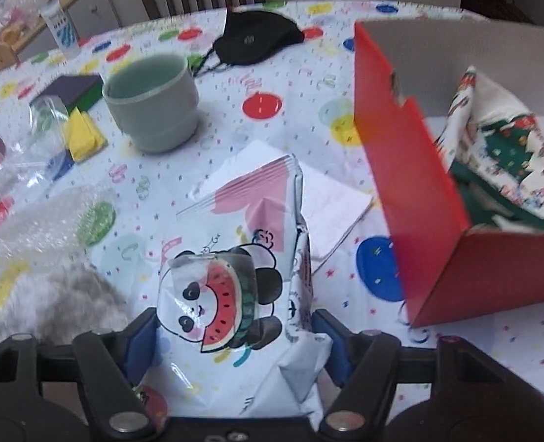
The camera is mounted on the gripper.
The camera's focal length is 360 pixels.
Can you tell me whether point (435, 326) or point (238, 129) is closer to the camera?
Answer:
point (435, 326)
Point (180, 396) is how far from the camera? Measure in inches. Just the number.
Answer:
4.3
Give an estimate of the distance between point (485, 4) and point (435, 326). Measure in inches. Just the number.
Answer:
119.3
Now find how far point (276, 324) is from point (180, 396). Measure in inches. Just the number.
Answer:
1.6
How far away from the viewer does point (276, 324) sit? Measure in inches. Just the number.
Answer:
4.6
